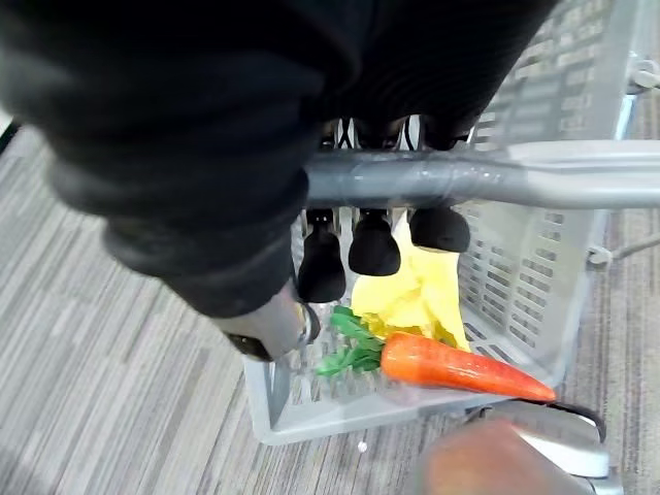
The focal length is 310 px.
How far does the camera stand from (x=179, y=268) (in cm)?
6.7

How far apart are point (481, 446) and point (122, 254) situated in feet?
0.486

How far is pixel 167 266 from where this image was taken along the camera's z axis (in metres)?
0.067

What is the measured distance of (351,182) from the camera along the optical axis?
0.102 m

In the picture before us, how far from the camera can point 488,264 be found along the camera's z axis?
0.339 m

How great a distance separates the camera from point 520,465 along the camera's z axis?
4.84 inches

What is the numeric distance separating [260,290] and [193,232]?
21mm

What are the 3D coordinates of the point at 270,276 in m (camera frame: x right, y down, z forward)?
(-0.013, 0.004, 0.076)

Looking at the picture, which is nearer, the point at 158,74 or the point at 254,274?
the point at 158,74

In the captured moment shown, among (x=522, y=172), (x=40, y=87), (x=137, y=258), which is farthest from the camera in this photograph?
(x=522, y=172)

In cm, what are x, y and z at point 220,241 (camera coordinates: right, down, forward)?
(-2.1, -0.4, 6.4)

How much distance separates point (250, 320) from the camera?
0.263 ft

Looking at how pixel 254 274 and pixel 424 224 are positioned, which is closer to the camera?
pixel 254 274

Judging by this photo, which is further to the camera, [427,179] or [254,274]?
[427,179]

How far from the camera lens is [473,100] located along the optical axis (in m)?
0.079

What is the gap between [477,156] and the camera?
10.1 centimetres

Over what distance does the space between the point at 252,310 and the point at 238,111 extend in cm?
4.7

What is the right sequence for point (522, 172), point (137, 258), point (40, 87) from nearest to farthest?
point (40, 87) < point (137, 258) < point (522, 172)

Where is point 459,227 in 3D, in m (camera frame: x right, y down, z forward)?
(0.051, -0.012, 0.116)

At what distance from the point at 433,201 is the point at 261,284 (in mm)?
65

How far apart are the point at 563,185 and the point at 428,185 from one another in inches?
1.59

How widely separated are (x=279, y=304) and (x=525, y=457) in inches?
4.90

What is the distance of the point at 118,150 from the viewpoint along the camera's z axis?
4.6 centimetres
